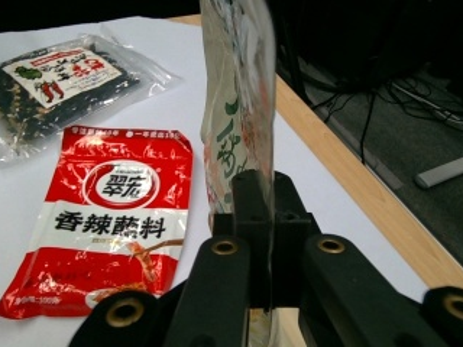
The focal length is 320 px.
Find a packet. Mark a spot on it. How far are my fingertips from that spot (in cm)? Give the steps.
Where the fingertips would meet: pixel (257, 191), depth ≈ 11.2 cm
Packet: pixel (110, 229), depth ≈ 32.5 cm
Forward = object depth - fingertip depth = 32.5 - 11.2 = 21.3 cm
Right of the fingertips ≈ -13.5 cm
Down from the fingertips ≈ 5.1 cm
Distance = √(forward² + right² + down²) = √(21.3² + (-13.5)² + 5.1²) = 25.7 cm
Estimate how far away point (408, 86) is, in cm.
179.7
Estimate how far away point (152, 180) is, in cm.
36.4
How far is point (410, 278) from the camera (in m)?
0.342
